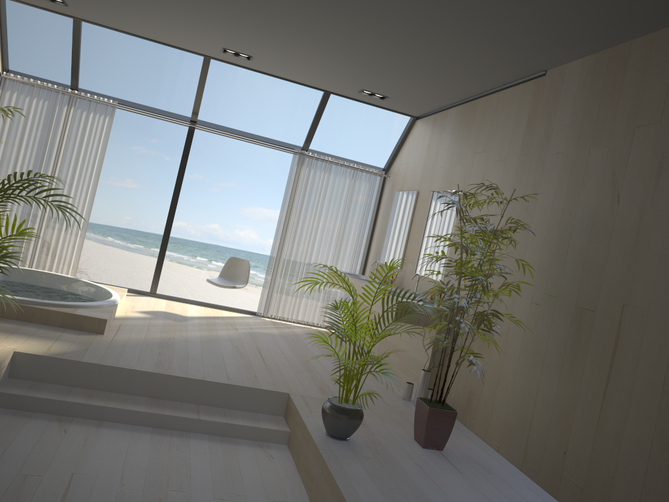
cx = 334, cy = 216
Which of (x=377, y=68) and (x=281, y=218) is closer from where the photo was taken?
(x=377, y=68)

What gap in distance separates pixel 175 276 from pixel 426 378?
13.3 m

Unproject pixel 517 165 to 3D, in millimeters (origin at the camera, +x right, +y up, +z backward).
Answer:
(1417, 392, -4488)

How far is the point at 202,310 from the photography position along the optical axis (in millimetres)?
6611

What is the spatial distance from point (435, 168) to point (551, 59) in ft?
6.64

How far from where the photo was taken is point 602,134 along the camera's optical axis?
11.9 feet

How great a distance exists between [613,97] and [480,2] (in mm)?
1020

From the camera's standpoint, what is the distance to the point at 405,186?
6711mm

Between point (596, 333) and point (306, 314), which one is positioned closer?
point (596, 333)

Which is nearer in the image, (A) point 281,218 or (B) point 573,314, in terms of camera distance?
(B) point 573,314

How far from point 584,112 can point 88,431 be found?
3.70m

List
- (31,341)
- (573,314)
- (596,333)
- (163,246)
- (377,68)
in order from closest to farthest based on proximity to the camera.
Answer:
(596,333), (573,314), (31,341), (377,68), (163,246)

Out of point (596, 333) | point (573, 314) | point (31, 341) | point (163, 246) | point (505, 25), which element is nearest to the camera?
point (596, 333)

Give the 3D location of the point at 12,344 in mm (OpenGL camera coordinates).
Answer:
(-2133, -851, -3834)

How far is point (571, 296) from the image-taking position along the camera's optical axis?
355 cm

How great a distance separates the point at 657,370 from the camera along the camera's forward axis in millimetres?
2832

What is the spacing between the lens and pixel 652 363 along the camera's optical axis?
9.41 ft

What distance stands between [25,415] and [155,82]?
14.2 m

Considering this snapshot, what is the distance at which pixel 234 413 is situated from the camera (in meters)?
4.00

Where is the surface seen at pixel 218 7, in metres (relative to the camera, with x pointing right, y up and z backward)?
(-0.93, 1.68, -4.64)

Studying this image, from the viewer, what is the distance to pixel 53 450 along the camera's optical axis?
3.08 m

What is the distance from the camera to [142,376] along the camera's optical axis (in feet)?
12.8

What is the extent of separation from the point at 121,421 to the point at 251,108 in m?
14.3
